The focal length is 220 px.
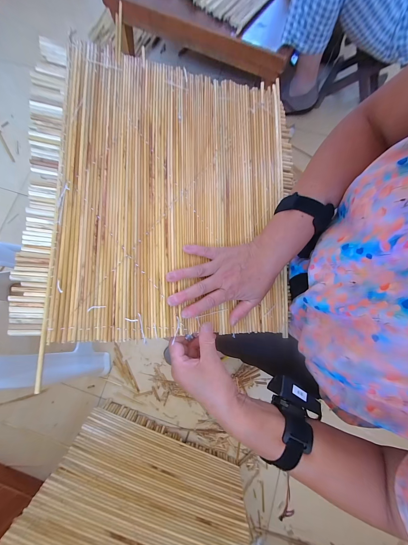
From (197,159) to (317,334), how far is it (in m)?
0.32

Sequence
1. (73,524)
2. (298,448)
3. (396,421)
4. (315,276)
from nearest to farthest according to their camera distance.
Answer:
(396,421) < (298,448) < (315,276) < (73,524)

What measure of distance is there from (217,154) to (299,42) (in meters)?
0.63

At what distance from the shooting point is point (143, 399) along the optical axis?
625 mm

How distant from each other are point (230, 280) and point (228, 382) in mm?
135

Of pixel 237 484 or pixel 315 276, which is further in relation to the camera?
pixel 237 484

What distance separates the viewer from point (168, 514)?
405mm

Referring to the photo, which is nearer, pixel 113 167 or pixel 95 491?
pixel 113 167

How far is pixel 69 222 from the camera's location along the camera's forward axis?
0.880 feet

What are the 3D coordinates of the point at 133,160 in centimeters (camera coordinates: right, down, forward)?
(-10.5, -15.8, 32.3)

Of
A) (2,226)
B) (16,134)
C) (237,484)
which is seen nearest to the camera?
(237,484)

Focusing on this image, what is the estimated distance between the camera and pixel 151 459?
19.56 inches

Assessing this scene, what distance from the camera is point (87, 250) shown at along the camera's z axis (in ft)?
0.88

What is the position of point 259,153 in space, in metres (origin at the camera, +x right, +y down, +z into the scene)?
(0.093, -0.203, 0.412)

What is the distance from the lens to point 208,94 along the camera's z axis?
1.317ft

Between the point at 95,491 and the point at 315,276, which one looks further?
the point at 95,491

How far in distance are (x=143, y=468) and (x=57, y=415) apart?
1.137 ft

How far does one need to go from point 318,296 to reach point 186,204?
0.23 m

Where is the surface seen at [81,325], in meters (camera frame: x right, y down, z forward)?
(-0.148, 0.065, 0.241)

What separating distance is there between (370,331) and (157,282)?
245 millimetres

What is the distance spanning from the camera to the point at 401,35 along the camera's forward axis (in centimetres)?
69.8

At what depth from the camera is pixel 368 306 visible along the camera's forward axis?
0.739 ft

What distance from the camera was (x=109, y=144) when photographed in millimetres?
317
